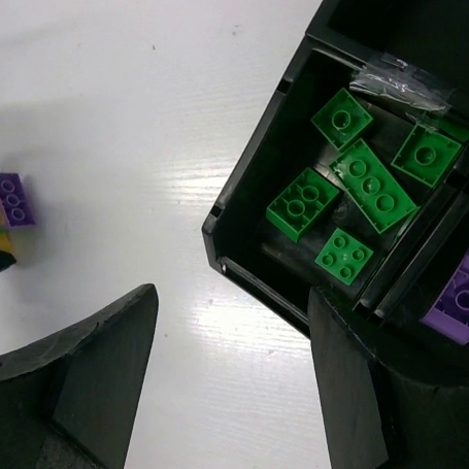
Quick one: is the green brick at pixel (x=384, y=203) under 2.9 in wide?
Yes.
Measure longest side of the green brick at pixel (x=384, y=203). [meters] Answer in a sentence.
Measured along its longest side, the green brick at pixel (x=384, y=203) is about 0.061 m.
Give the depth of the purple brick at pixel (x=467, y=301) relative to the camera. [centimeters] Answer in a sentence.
Along the camera's viewing axis, the purple brick at pixel (x=467, y=301) is 26.1 cm out.
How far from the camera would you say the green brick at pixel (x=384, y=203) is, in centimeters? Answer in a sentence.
The green brick at pixel (x=384, y=203) is at a depth of 28.6 cm.
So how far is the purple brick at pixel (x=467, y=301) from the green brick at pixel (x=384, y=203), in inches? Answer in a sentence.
The vector from the purple brick at pixel (x=467, y=301) to the green brick at pixel (x=384, y=203) has a length of 3.3 in.
